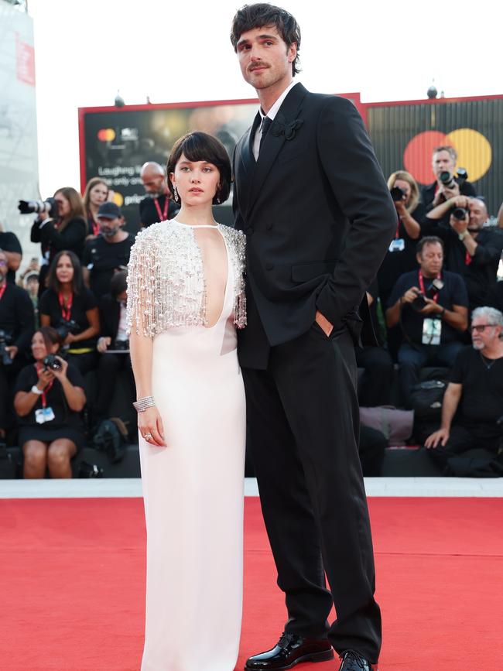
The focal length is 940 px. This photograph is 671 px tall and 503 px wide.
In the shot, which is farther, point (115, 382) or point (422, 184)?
point (422, 184)

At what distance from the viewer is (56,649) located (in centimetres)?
279

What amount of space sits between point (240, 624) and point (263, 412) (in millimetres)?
604

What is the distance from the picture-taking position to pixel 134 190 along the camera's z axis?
12.9m

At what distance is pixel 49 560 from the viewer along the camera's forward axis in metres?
3.97

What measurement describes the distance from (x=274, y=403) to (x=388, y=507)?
2.47 meters

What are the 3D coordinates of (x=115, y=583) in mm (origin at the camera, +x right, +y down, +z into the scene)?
(-512, 937, 3539)

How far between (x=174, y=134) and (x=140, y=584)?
9888 mm

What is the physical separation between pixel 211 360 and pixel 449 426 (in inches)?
143

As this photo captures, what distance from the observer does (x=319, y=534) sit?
270 centimetres

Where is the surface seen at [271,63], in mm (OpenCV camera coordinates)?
(55, -753, 2600)

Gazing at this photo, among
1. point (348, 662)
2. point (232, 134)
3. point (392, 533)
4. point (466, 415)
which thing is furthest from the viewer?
point (232, 134)

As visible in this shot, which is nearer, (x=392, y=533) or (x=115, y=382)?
(x=392, y=533)

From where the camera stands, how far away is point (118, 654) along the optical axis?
273 cm

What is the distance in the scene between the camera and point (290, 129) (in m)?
2.59

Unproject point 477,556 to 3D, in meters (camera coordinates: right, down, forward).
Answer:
(0.93, 0.91, 3.87)

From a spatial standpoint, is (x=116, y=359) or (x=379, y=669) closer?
(x=379, y=669)

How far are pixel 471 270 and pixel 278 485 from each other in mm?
4372

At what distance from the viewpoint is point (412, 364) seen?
20.8 ft

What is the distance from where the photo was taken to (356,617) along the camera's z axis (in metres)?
2.49

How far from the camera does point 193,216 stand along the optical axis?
267cm

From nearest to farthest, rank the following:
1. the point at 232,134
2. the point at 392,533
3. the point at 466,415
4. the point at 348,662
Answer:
the point at 348,662 < the point at 392,533 < the point at 466,415 < the point at 232,134

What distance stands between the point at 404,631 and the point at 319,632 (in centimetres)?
32
